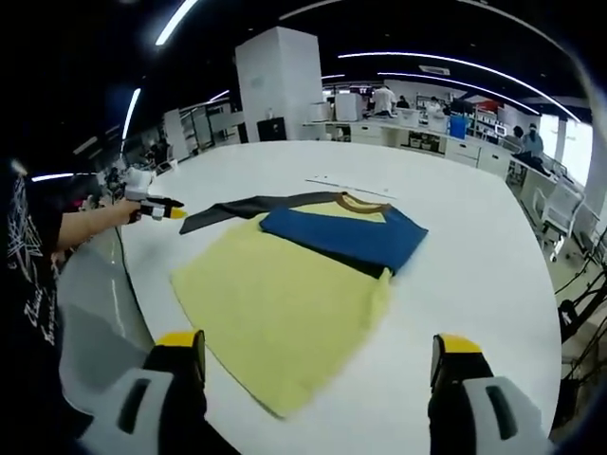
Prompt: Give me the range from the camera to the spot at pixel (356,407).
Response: About 0.147 m from the camera.

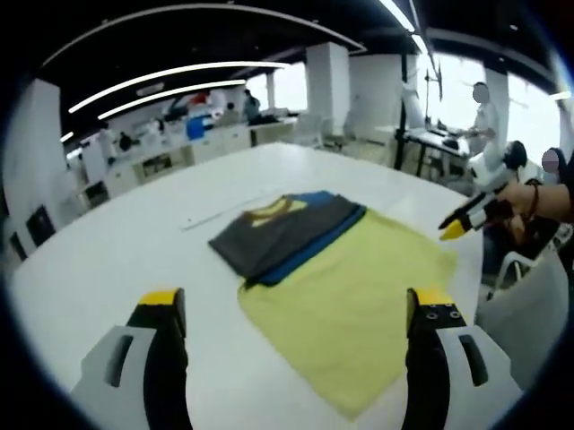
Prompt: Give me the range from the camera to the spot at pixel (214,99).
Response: About 5.084 m from the camera.

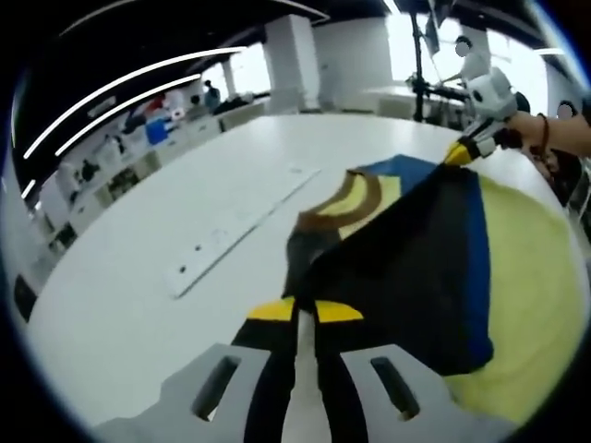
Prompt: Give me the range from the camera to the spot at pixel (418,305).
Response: About 0.116 m from the camera.

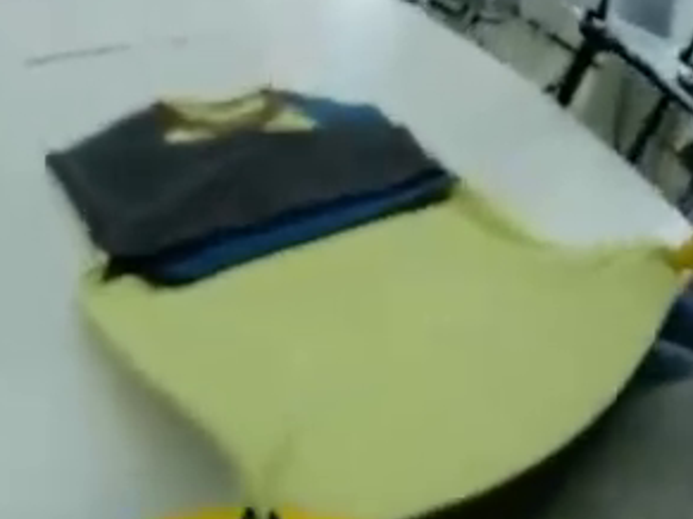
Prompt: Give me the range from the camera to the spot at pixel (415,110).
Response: About 0.572 m from the camera.

